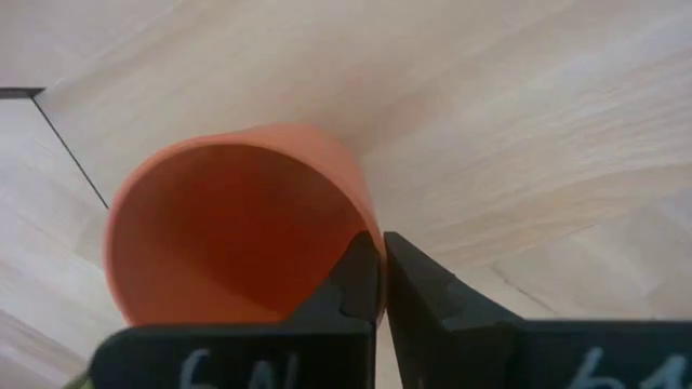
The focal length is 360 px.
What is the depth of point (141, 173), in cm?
9.6
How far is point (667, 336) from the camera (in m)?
0.035
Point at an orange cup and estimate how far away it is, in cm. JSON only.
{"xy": [241, 211], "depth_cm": 15.4}
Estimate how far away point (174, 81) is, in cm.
18.6
